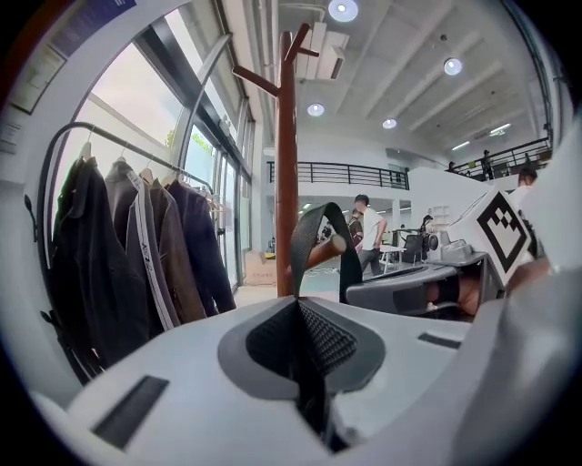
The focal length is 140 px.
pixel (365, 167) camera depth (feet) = 15.0
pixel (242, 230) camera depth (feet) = 9.9
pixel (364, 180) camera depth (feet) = 15.2
